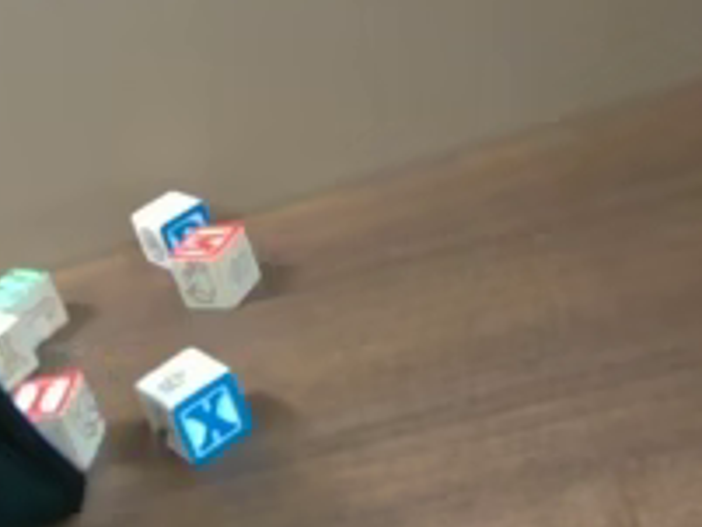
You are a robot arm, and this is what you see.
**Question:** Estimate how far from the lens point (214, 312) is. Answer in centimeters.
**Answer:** 54.8 centimeters.

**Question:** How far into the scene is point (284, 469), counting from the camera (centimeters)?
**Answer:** 42.6 centimeters.

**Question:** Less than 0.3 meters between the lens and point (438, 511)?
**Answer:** No.

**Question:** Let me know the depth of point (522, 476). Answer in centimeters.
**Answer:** 38.9 centimeters.

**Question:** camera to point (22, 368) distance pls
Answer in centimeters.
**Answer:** 54.1 centimeters.

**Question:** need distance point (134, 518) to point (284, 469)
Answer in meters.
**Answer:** 0.059 meters.

